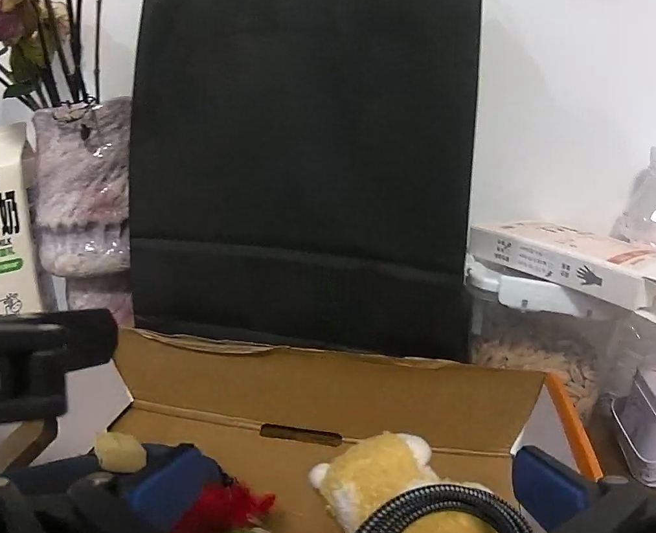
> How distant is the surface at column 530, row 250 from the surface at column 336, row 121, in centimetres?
14.5 centimetres
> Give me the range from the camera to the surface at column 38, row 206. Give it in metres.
0.370 metres
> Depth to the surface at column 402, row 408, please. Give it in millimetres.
303 millimetres
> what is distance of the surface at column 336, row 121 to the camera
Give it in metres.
0.290 metres
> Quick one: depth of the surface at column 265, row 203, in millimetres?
320 millimetres
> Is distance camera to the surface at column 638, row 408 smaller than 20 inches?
Yes
